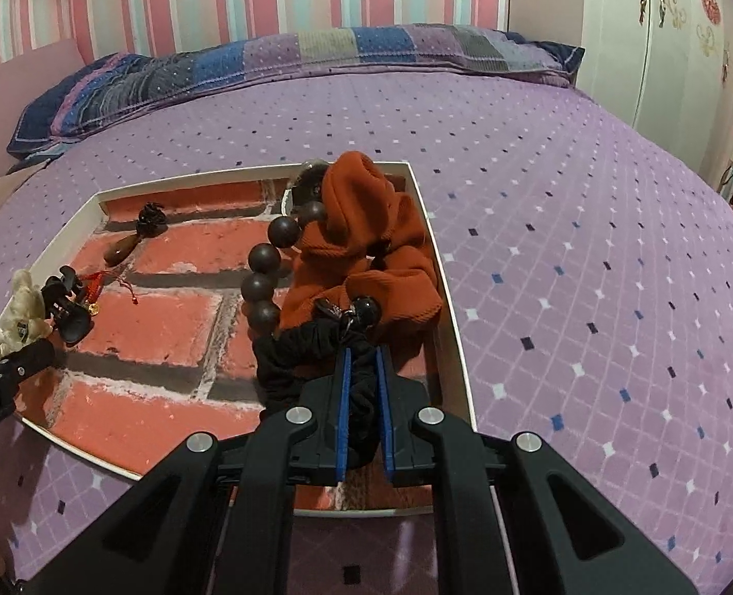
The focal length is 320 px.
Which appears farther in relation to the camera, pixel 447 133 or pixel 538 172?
pixel 447 133

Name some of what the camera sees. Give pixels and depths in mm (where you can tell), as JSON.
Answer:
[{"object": "orange scrunchie", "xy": [359, 251], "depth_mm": 136}, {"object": "black hair clip", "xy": [67, 309]}, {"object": "white wardrobe", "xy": [669, 26]}, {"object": "black scrunchie", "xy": [296, 354], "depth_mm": 121}, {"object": "brown pendant", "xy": [121, 251], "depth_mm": 213}, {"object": "red brick-pattern floor", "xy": [167, 309], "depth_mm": 182}]

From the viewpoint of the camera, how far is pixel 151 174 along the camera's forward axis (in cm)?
33.2

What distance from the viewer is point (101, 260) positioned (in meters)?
0.217

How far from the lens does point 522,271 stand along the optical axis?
8.03 inches

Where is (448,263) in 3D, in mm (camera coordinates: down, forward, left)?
(-23, 212, -56)

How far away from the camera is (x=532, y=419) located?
5.34 inches

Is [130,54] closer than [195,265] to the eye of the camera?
No

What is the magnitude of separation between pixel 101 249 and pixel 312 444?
0.990ft

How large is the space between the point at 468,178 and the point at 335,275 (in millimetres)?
219

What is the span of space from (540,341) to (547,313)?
0.023 metres

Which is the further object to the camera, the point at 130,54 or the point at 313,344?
the point at 130,54

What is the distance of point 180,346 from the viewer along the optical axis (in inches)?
6.46

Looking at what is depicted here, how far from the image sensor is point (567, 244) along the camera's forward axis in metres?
0.222

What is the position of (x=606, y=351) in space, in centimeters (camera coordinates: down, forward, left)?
(3.6, 15.5, -14.9)

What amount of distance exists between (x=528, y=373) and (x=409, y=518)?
9.7 cm

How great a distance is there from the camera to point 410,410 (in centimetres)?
7.9

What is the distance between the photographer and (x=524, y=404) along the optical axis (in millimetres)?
142
